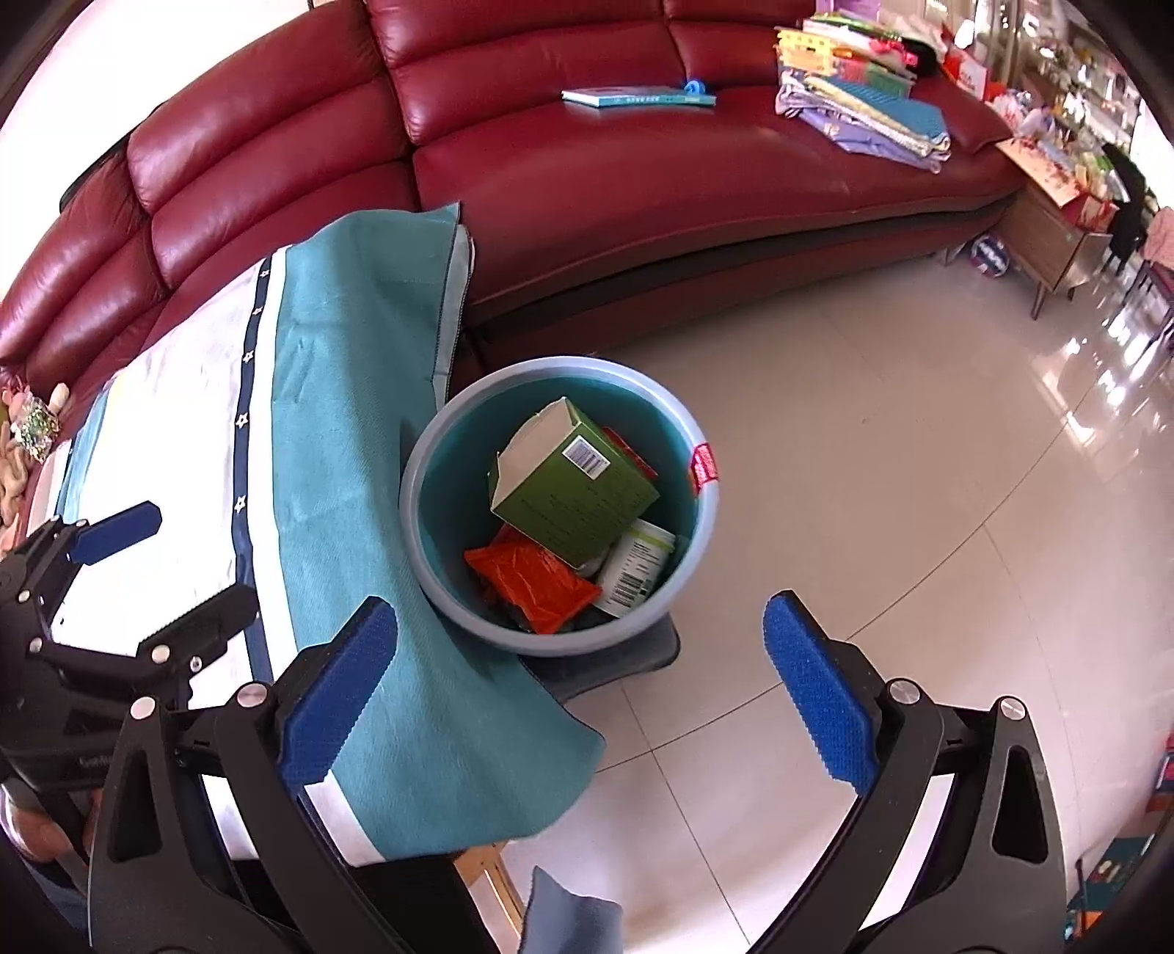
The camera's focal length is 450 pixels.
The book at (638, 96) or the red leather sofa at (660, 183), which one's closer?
The red leather sofa is closest.
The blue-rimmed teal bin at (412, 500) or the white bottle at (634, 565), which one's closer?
The blue-rimmed teal bin is closest.
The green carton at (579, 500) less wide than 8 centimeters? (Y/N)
N
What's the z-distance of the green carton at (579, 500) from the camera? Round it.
The depth is 34 centimeters.
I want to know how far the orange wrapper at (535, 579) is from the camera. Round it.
It's 37 centimeters away.
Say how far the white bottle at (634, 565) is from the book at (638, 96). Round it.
88 centimeters
